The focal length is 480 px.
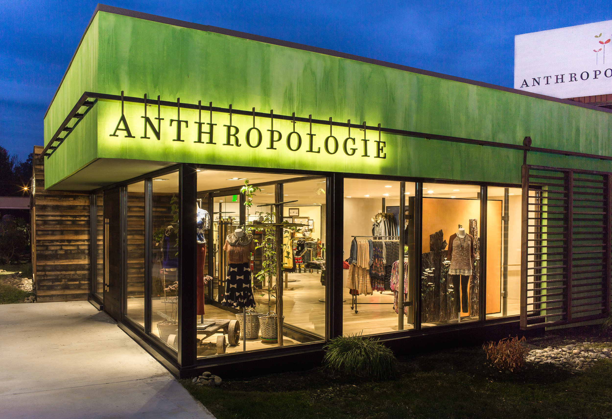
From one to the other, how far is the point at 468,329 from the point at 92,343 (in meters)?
5.70

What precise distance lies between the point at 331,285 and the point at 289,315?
0.76m

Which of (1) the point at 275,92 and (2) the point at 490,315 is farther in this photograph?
(2) the point at 490,315

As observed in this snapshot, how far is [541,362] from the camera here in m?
6.80

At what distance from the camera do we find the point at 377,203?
284 inches

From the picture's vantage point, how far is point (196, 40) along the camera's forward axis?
548 centimetres

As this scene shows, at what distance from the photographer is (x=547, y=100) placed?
27.8ft

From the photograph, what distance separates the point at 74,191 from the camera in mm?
10875

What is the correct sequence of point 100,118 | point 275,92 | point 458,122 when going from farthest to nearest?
point 458,122
point 275,92
point 100,118

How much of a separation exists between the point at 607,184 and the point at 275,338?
6692 millimetres

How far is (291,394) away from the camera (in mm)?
5223

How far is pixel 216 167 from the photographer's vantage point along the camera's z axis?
561 centimetres

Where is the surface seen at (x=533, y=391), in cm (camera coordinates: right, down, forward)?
(262, 211, 557)

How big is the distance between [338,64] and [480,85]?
2.68m

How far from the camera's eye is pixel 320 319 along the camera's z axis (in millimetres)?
6559

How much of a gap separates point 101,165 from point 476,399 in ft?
16.3

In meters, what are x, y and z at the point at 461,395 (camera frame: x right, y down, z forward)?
(1.73, 2.07, 5.38)

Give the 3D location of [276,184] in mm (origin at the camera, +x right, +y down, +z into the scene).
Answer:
(-389, -325, 6367)

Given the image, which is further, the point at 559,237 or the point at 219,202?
the point at 559,237

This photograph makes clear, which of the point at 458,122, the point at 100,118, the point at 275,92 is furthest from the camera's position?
the point at 458,122

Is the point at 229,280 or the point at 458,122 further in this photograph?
the point at 458,122

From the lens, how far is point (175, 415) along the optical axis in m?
4.36

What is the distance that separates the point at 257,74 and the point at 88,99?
1.93 m
